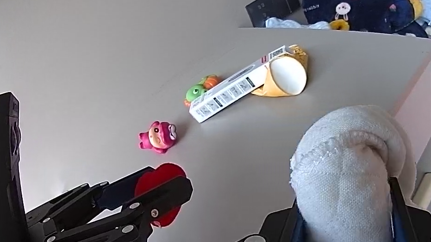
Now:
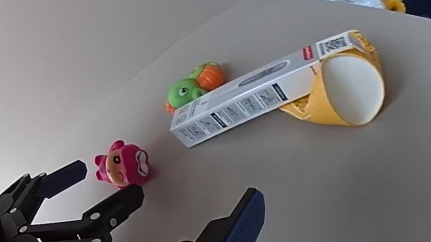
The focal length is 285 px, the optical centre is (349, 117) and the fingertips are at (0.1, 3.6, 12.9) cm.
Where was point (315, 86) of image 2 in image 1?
[267, 76]
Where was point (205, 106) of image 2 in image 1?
[210, 95]
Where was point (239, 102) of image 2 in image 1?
[229, 90]
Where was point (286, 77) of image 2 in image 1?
[252, 73]
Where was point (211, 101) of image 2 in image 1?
[213, 92]
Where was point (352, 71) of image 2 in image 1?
[286, 66]
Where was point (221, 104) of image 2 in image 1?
[219, 92]
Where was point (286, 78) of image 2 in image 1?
[252, 74]
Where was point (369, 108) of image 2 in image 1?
[298, 86]
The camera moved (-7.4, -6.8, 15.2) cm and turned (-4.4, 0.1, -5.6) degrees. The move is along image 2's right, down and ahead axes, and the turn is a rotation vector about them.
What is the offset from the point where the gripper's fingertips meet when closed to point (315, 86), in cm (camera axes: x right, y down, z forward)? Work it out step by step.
In image 1: (267, 76)
Lens distortion: too large to triangulate
Depth by eye ≈ 18.9 cm
Right of the camera = (x − centre x) × depth / focal length = (315 − 349) × 18.9 / 285 = -2.3 cm
Down from the camera = (y − centre y) × depth / focal length = (86 − 117) × 18.9 / 285 = -2.1 cm
Offset = (right, down, depth) − fingertips = (-2.3, -2.1, 18.9) − (0.1, 3.6, 12.9) = (-2.4, -5.7, 6.0) cm
Would the fingertips close on that exact spot? no
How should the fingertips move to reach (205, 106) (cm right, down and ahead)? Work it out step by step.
In image 1: (210, 95)
Lens distortion: too large to triangulate
Depth by eye ≈ 20.4 cm
Right of the camera ≈ -11.3 cm
Down from the camera ≈ -0.9 cm
Offset = (right, down, depth) − fingertips = (-11.3, -0.9, 20.4) − (0.1, 3.6, 12.9) = (-11.4, -4.5, 7.5) cm
Would the fingertips close on that exact spot? no
